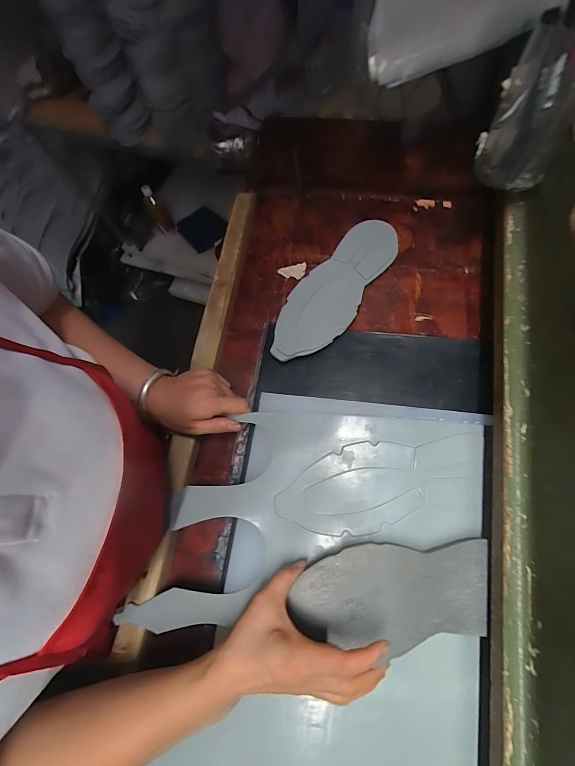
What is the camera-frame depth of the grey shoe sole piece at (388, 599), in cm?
31.7
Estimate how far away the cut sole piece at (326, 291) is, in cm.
47.1
